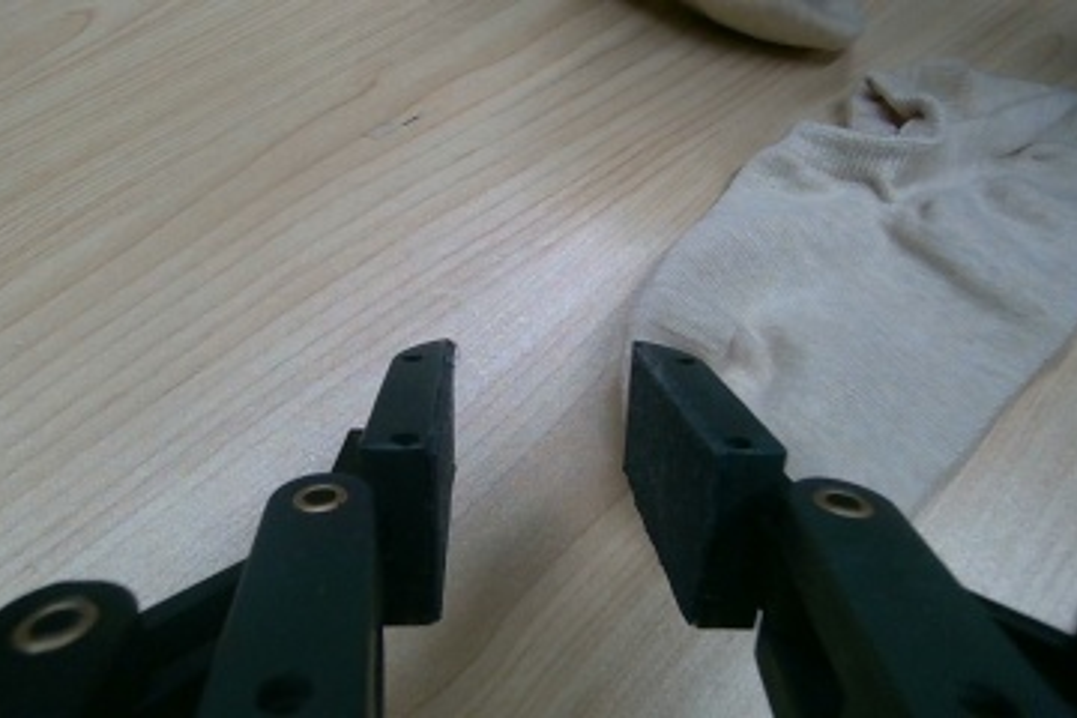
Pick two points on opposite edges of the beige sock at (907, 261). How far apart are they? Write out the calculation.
True size ≈ 8.2 cm
Edges: (776, 147), (1033, 371)
Size in pixels = sqrt((1033 - 776)^2 + (371 - 147)^2) = 341 px
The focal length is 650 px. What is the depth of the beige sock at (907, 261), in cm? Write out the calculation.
Depth = focal length * true size / size in pixels = 650 * 8.2 / 341 = 15.6 cm
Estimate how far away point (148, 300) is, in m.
0.16
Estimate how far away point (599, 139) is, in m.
0.19
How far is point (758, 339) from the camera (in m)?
0.15
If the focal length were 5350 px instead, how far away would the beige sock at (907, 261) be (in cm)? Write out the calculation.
Depth = focal length * true size / size in pixels = 5350 * 8.2 / 341 = 128.7 cm
